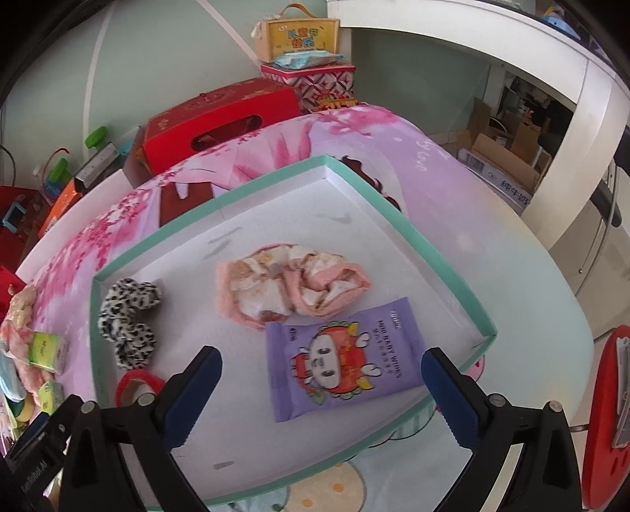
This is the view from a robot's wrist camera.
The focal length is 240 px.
How far does pixel [281, 127] lie from the point of view of this shot? Report lengths in cm.
33.7 centimetres
Camera-to-pixel [425, 321] range? Report lengths in cm.
16.4 centimetres
Estimate the true distance between pixel [493, 388] and pixel [281, 127]. Report lengths in cm.
43.2 centimetres
Range to pixel [318, 262]? Report lengths in cm.
16.2 centimetres
Along the viewing direction, how far away is pixel [457, 273]? Report lengths in cm.
15.2 centimetres
